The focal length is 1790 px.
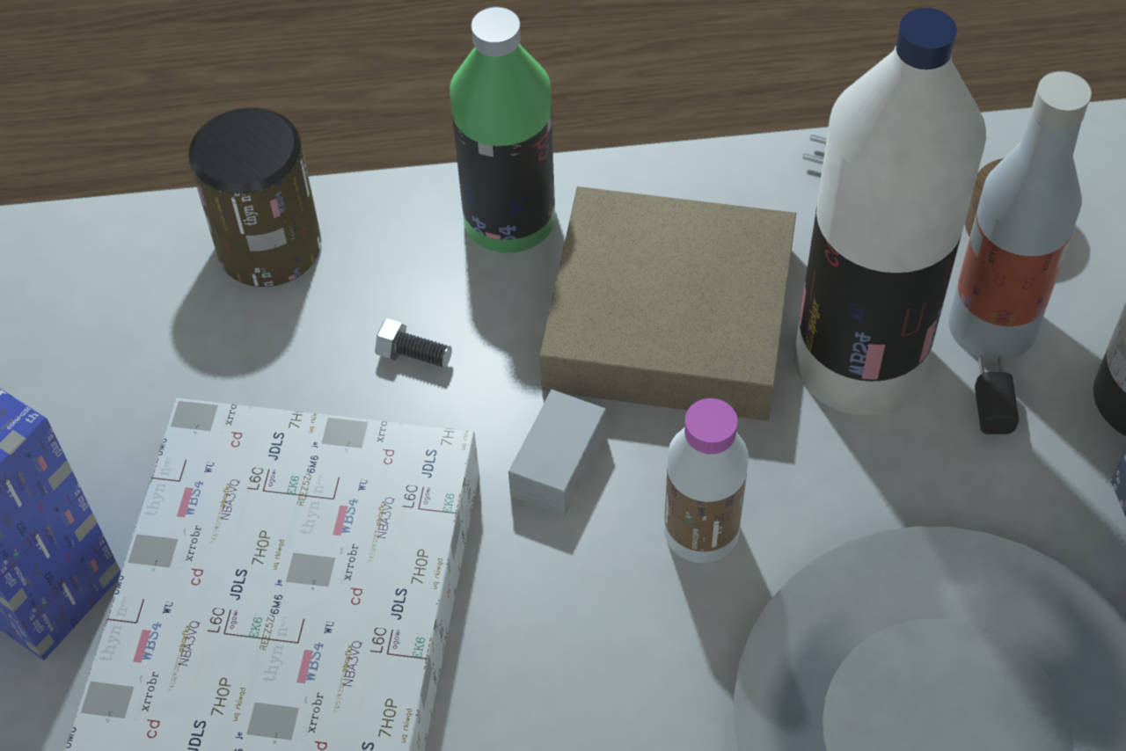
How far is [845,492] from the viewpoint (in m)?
1.149

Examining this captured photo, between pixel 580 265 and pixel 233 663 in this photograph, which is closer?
pixel 233 663

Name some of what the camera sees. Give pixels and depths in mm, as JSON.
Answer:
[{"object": "bottle", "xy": [503, 138], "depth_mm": 1163}, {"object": "box", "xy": [669, 302], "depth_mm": 1184}]

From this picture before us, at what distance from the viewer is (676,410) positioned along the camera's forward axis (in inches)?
46.73

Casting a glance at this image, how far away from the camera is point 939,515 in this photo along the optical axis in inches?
44.81

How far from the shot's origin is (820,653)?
1078 mm

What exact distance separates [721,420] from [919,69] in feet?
0.742

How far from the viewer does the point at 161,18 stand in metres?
2.639

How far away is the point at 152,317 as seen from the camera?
1.238 metres

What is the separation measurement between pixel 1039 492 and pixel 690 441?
0.857 ft

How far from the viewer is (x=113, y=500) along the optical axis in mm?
1157

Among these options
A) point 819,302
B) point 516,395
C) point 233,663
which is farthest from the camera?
point 516,395

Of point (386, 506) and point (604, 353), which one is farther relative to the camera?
point (604, 353)

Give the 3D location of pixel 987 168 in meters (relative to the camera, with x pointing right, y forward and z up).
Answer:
(0.296, 1.249, 0.144)

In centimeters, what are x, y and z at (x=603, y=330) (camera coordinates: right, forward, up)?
(2.7, 117.3, 3.0)

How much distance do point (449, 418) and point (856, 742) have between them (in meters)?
0.339

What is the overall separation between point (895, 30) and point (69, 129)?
118.7cm

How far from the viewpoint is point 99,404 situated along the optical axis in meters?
1.199
